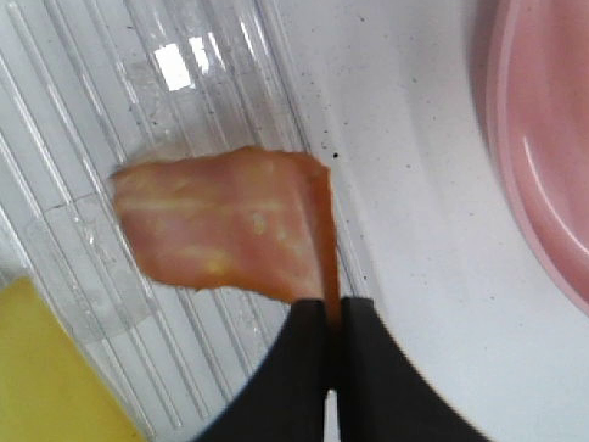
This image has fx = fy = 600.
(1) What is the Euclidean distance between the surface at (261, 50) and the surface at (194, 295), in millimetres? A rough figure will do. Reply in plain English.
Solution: I'd say 90mm.
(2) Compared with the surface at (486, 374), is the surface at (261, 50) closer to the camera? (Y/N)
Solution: Y
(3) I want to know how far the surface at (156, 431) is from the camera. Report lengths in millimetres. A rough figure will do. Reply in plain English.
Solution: That's 242mm.
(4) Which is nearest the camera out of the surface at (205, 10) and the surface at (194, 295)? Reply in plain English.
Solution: The surface at (205, 10) is closest.
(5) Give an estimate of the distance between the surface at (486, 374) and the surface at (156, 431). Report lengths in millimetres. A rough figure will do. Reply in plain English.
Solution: Around 132mm, point to point.
